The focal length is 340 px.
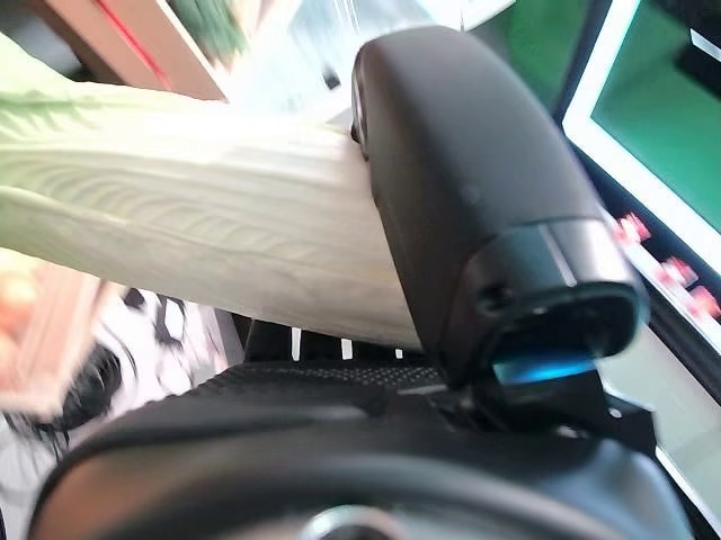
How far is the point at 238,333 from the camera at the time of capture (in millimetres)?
1712

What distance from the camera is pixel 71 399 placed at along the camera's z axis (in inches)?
31.78

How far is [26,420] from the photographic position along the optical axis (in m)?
0.71

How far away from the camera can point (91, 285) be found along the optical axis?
0.44 m

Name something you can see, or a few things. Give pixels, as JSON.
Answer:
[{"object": "cabbage", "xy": [193, 236]}]
